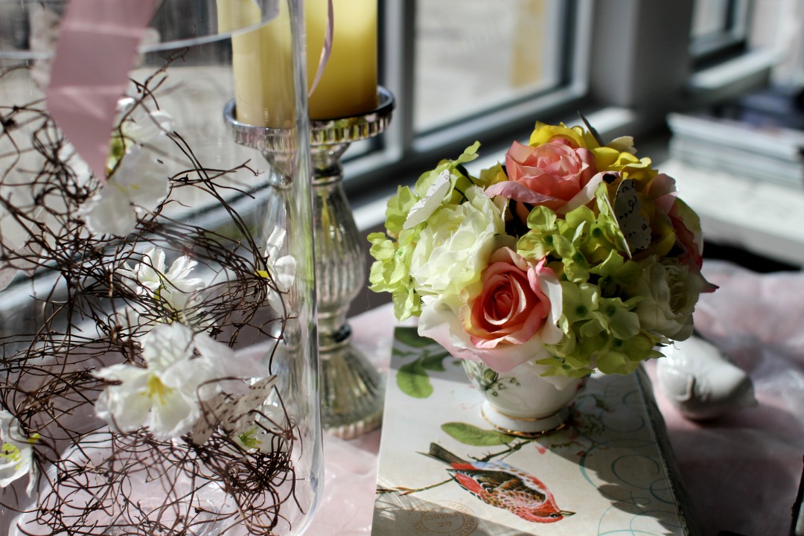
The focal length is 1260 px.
the glass candlestick holder at (332, 260) size along longest axis: 8.8 inches
the teacup vase width, estimated: 2.6 inches
the pink rose at (499, 315) width across: 3.2 inches
the floral arrangement at (544, 256) - width: 7.4 inches
the white blossom at (169, 381) long side: 2.8 inches
closer to camera (the white blossom at (169, 381) vs the glass candlestick holder at (332, 260)): the white blossom
